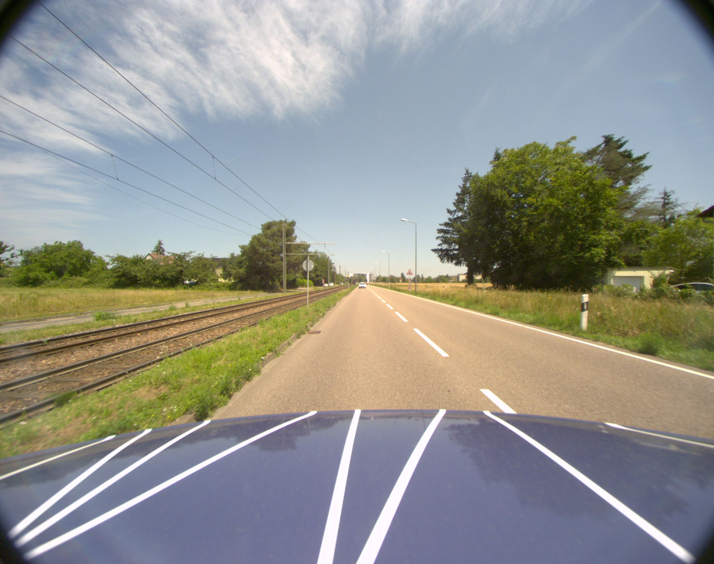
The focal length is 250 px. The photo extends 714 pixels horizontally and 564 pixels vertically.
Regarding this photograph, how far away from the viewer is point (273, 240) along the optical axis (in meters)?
47.3

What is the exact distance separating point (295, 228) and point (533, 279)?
39.0 meters

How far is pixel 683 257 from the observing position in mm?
21295

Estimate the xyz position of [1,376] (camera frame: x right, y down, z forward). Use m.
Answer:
(-7.52, 1.93, 5.29)

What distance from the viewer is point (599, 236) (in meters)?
20.1

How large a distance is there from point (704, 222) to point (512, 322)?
21202mm

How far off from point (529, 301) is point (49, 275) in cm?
8020

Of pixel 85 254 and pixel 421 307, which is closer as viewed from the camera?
pixel 421 307

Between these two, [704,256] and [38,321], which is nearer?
[38,321]

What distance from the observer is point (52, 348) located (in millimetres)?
7652

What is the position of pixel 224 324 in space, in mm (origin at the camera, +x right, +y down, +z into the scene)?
(-5880, 1745, 11047)

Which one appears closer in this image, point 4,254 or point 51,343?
point 51,343

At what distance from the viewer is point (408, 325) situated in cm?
950

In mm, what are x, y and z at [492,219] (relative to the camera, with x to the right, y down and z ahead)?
(15230, -7350, 28358)

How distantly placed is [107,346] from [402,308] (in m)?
12.7

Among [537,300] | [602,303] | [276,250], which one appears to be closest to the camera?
[602,303]

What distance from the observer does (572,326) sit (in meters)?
7.38

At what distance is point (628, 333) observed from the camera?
6.46m

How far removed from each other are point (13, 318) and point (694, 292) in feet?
127

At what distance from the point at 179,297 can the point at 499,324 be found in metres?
27.4

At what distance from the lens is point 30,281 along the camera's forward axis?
49335 mm

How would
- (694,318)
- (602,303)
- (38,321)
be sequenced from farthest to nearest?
1. (38,321)
2. (602,303)
3. (694,318)

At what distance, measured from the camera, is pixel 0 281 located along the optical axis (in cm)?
5078
